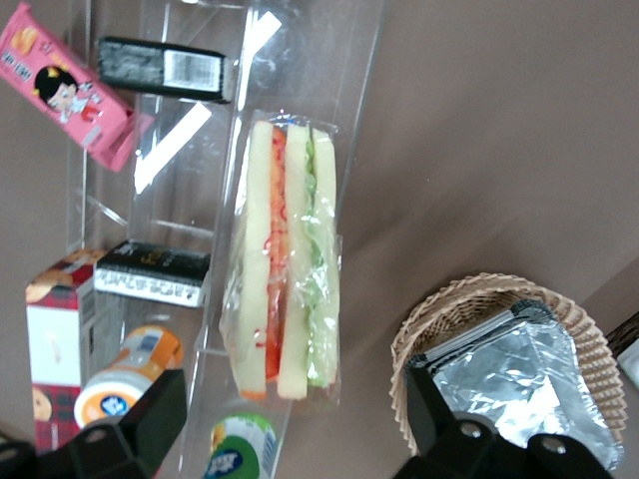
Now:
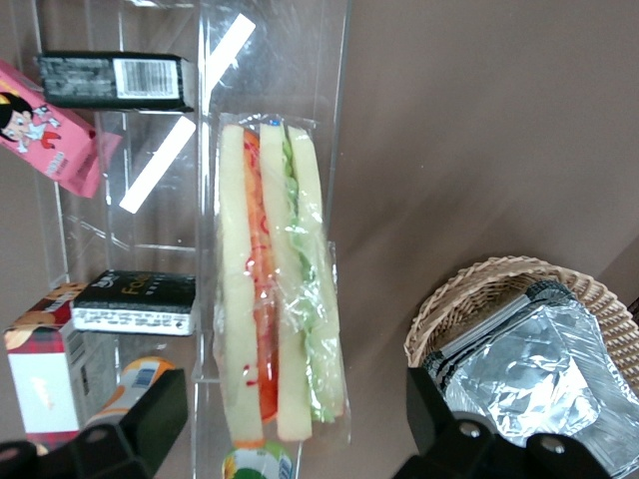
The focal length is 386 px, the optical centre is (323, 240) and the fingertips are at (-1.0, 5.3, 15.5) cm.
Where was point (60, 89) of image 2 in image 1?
[114, 71]
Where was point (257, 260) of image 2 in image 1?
[274, 242]
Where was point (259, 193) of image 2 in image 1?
[281, 184]
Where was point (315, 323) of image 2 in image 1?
[319, 302]
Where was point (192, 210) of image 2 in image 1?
[213, 193]
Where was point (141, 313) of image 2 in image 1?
[156, 282]
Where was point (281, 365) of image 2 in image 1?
[286, 334]
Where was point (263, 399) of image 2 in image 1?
[267, 361]
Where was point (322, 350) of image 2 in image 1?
[323, 326]
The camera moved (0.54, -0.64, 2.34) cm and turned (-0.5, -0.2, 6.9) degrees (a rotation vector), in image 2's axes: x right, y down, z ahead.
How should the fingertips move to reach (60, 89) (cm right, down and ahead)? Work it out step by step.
Same point in image 1: (114, 71)
Lens distortion: small
With the camera's turn undone = (114, 71) rotated by (0.5, 0.2, -6.9) degrees = (96, 94)
Parallax in x = 96 - 60 = 36 px
Pixels from centre = 96 - 323 = -227 px
Depth = (focal length * move right - pixels from centre * move ahead) / parallax = (386 * 0.54 - (-227) * 2.34) / 36 = (208.44 - (-531.18)) / 36 = 739.62 / 36 = 20.5 cm
Right of the camera: about -14.2 cm
Down from the camera: about -8.1 cm
Offset = (right, down, depth) - fingertips = (-14.2, -8.1, 20.5) - (-1.0, 5.3, 15.5) = (-13.2, -13.4, 5.0) cm
Between the fingers? no
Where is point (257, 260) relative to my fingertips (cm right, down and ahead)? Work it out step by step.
Same point in image 1: (274, 242)
Lens distortion: small
With the camera's turn undone = (274, 242) rotated by (0.5, 0.2, -6.9) degrees = (276, 244)
Parallax in x = 276 - 257 = 19 px
Pixels from centre = 276 - 323 = -47 px
Depth = (focal length * move right - pixels from centre * move ahead) / parallax = (386 * 0.54 - (-47) * 2.34) / 19 = (208.44 - (-109.98)) / 19 = 318.42 / 19 = 16.8 cm
Right of the camera = (x - centre x) * depth / focal length = (257 - 323) * 16.8 / 386 = -2.9 cm
Down from the camera = (y - centre y) * depth / focal length = (260 - 240) * 16.8 / 386 = 0.9 cm
Offset = (right, down, depth) - fingertips = (-2.9, 0.9, 16.8) - (-1.0, 5.3, 15.5) = (-1.9, -4.4, 1.3) cm
Between the fingers? no
